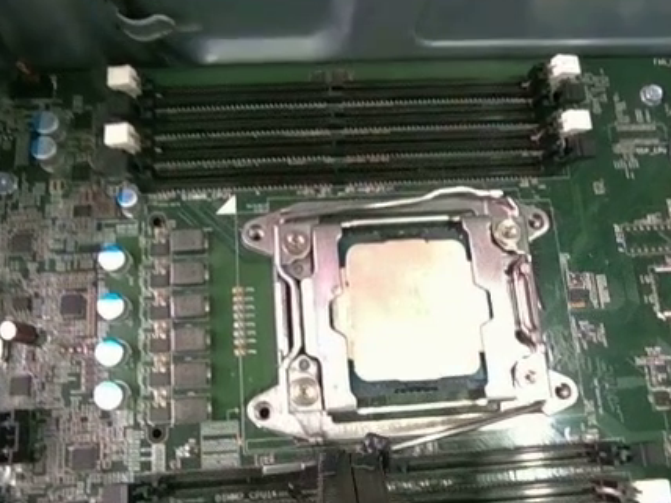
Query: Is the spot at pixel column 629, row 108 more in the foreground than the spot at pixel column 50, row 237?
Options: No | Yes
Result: No
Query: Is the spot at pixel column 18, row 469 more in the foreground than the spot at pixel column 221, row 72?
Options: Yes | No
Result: Yes
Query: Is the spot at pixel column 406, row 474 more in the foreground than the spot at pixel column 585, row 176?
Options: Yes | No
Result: Yes
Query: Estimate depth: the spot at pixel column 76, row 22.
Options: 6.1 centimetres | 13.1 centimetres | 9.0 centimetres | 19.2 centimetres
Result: 19.2 centimetres
